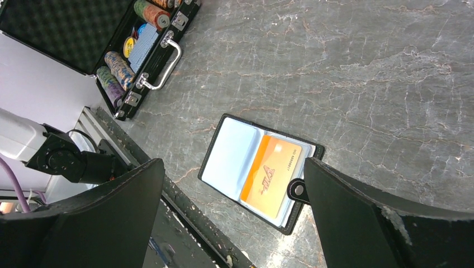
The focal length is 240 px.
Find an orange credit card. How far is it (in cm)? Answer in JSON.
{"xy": [264, 190], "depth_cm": 28.1}
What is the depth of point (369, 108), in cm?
24.3
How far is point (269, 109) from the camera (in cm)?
31.6
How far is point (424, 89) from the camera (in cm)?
21.9
